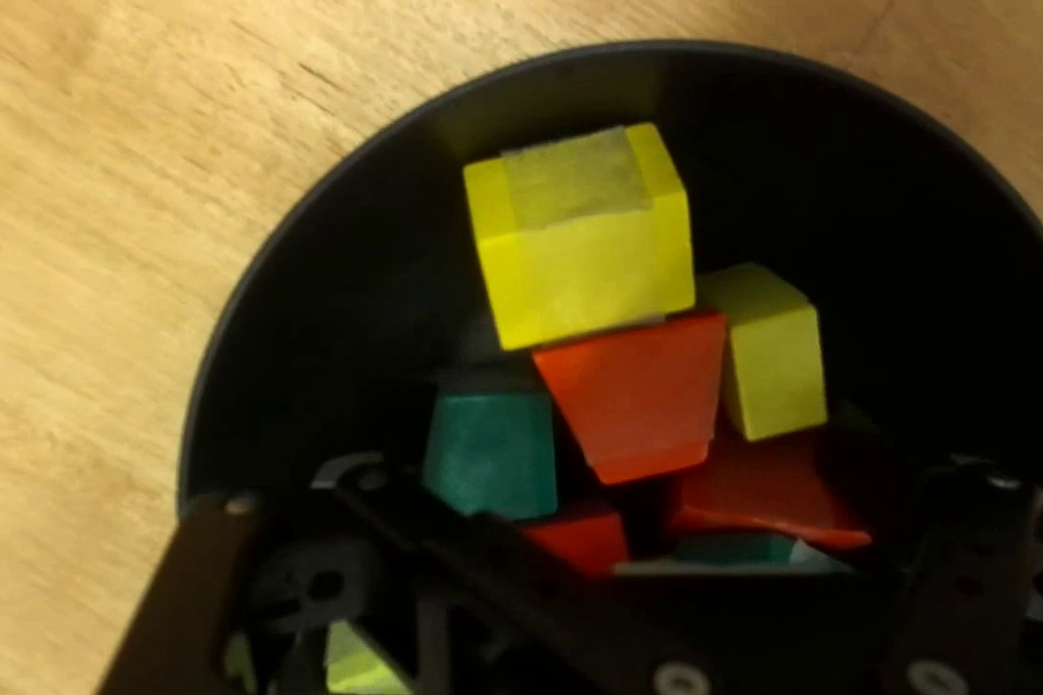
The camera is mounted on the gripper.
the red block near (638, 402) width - 1.3 inches.
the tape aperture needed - 0.9 inches.
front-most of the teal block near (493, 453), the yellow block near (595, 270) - The yellow block.
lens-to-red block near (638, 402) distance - 5.8 inches.
